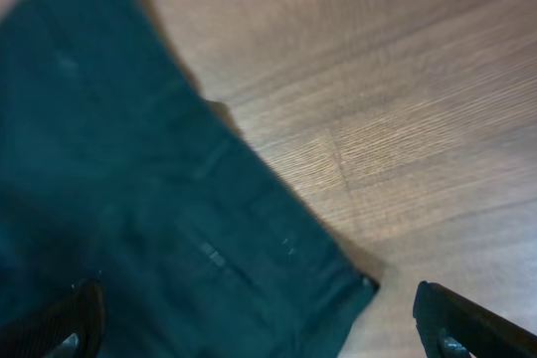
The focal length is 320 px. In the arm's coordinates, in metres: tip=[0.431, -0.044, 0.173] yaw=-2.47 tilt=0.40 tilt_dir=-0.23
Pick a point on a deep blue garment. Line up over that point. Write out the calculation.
Deep blue garment: pixel (108, 184)
Going straight down, the gripper lands at: (323, 194)
Error right in the picture ≈ -0.220 m
Error up in the picture ≈ -0.002 m
Picture right, in the arm's axes = (cos(yaw), sin(yaw)) = (cos(-2.47), sin(-2.47)) = (-0.783, -0.622)
Picture up, in the arm's axes = (-sin(yaw), cos(yaw)) = (0.622, -0.783)
Move = error right * picture right + error up * picture up = -0.220 * (-0.783, -0.622) + (-0.002) * (0.622, -0.783) = (0.171, 0.138) m
New position = tip + move = (0.431, -0.044) + (0.171, 0.138) = (0.602, 0.094) m
Length of the move = sqrt(0.171^2 + 0.138^2) = 0.220 m
Lined up before the move (within 0.02 m)? 0.220 >= 0.02, so no
